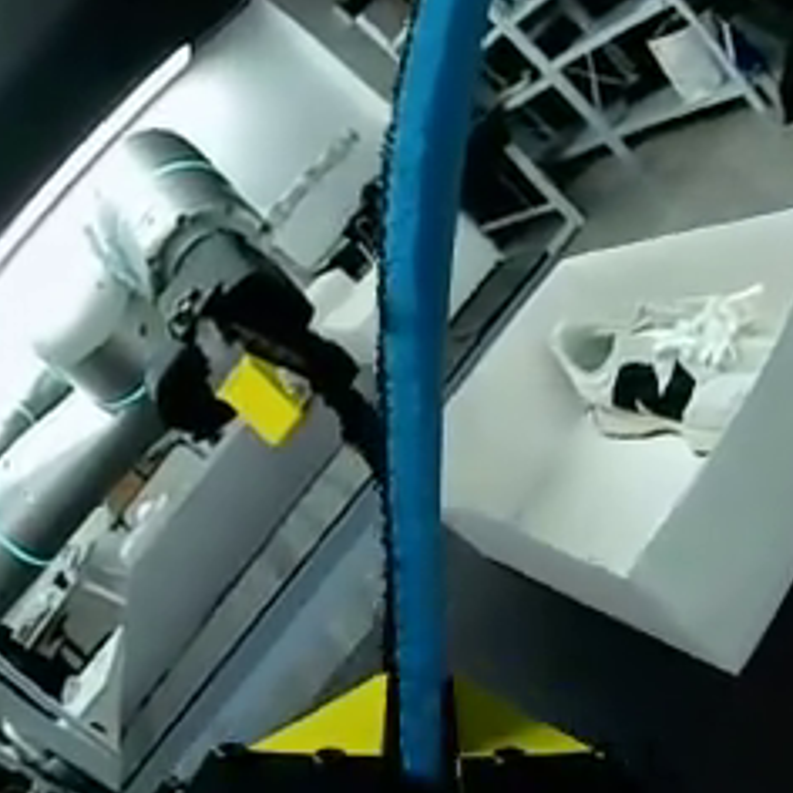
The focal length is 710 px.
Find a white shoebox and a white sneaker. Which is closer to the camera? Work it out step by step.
White shoebox: pixel (683, 542), depth ≈ 37.5 cm
White sneaker: pixel (677, 367), depth ≈ 58.0 cm
Depths: 37.5 < 58.0
Answer: white shoebox
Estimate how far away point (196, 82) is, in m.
4.230
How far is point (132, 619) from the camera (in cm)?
190.7
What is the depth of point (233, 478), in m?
2.055
